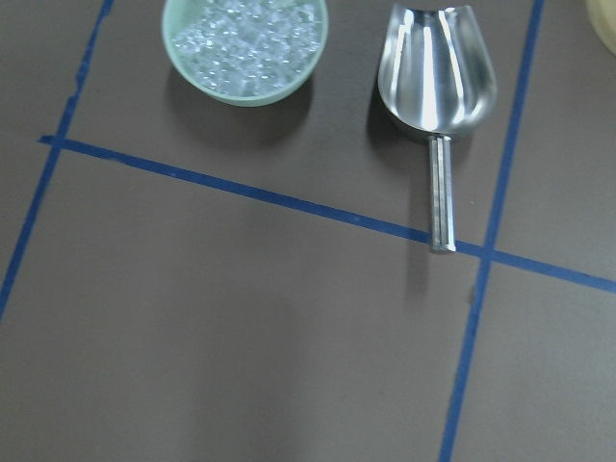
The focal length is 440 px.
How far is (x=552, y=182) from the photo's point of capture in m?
0.405

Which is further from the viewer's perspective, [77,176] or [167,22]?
[77,176]

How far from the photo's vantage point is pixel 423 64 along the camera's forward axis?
39.0cm

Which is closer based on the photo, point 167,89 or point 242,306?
point 242,306

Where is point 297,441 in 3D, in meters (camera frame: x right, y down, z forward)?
(-0.010, 0.178, 0.373)

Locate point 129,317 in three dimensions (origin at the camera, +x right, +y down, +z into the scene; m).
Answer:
(-0.157, 0.076, 0.388)

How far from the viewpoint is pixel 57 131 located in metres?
0.410

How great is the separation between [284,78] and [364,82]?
0.260 feet

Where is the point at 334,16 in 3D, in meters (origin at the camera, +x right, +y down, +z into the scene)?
(0.024, -0.204, 0.427)

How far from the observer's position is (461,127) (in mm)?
375

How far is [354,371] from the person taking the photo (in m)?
0.382

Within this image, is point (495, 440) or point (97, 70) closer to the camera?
point (495, 440)

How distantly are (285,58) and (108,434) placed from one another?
0.357 meters

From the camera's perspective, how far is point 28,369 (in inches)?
15.03

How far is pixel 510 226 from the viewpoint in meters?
0.400

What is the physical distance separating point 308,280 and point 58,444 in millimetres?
252

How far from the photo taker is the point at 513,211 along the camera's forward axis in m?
0.402

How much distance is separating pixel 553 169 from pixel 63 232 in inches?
17.63

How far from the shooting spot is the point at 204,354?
0.383 meters

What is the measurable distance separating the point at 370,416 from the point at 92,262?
276 mm

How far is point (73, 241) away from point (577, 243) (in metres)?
0.450
